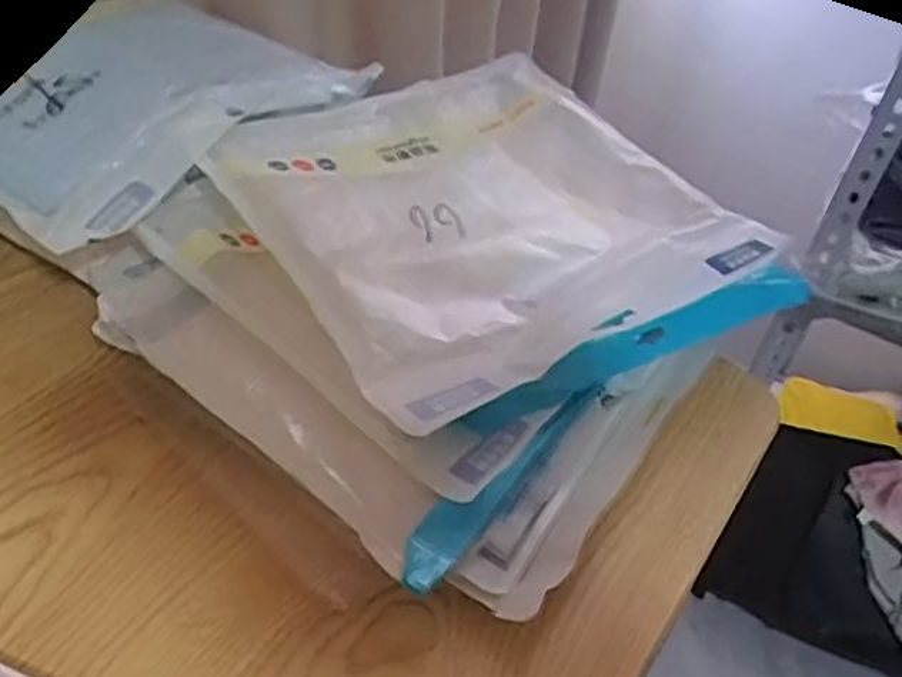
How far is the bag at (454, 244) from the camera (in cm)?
52.5
